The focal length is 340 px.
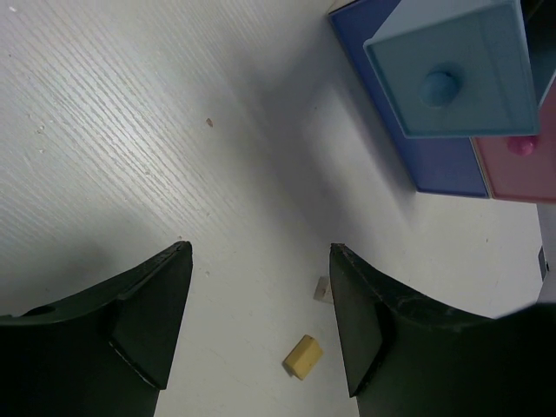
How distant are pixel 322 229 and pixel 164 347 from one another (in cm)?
21.5

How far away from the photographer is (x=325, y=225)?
0.313 meters

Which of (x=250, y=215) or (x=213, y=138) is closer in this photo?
(x=213, y=138)

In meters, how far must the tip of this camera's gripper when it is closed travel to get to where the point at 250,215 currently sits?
0.112

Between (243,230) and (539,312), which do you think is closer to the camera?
(539,312)

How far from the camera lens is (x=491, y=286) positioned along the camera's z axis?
601mm

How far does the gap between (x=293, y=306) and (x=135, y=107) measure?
20.2 cm

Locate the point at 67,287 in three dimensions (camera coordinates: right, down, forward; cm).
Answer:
(-11.4, 4.2, 18.9)

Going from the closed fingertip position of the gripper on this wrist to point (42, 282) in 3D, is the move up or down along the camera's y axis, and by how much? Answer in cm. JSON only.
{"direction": "down", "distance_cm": 2.1}

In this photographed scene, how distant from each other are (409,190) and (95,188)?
330mm

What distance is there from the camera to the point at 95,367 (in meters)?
0.071

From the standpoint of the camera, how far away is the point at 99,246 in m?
0.197

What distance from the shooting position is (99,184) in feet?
0.634

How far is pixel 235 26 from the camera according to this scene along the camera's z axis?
23.4cm

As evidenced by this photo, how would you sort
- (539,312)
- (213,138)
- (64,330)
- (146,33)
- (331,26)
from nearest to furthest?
1. (539,312)
2. (64,330)
3. (146,33)
4. (213,138)
5. (331,26)

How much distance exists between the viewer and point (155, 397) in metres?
0.108

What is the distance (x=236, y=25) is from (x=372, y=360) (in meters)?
0.229

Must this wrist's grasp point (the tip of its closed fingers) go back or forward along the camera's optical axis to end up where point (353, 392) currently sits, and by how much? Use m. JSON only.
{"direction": "back", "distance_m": 0.044}

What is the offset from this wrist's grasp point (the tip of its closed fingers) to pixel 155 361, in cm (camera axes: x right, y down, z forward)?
(-3.1, 3.0, -4.4)

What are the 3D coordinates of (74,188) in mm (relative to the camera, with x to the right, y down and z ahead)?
(-108, -13, 185)

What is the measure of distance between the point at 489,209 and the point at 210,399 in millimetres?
523

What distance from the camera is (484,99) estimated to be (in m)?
0.180

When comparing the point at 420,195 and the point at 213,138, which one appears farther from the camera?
the point at 420,195

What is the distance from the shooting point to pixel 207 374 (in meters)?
0.252

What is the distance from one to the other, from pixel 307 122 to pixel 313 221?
8.5cm

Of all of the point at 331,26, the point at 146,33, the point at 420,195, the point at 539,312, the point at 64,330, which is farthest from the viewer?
the point at 420,195

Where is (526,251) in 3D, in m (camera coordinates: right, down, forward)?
(0.534, 0.083, 0.707)
